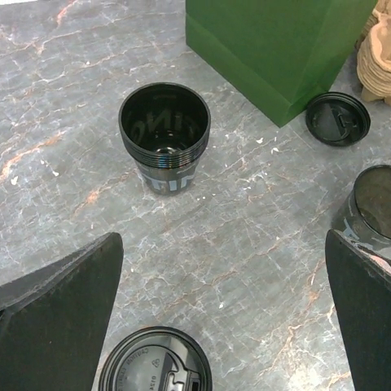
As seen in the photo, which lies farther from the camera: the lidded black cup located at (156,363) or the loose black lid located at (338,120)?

The loose black lid lies farther out.

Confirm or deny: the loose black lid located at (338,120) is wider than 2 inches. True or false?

True.

